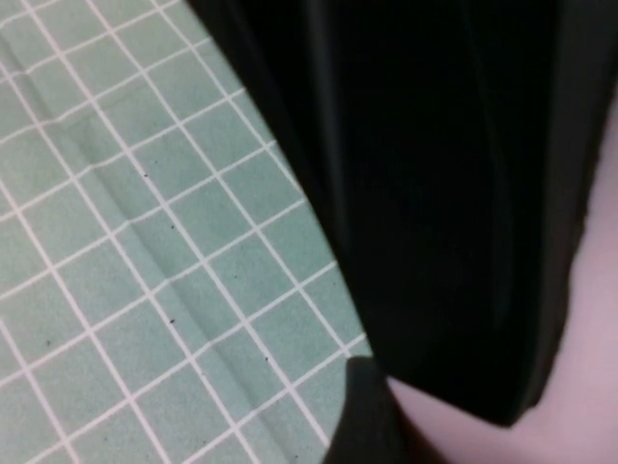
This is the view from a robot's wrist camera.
Operator: Guess how far the point at (283, 362) is from the lens.
Robot: 14.1 in
Operator: Distance of the point at (165, 381) relative to the point at (30, 28)?
Robot: 11.3 in
Operator: between the point at (30, 28) and the point at (238, 283) which is further from camera
Robot: The point at (30, 28)
Operator: At what distance from the camera does the point at (165, 381) appear?
Robot: 13.9 in
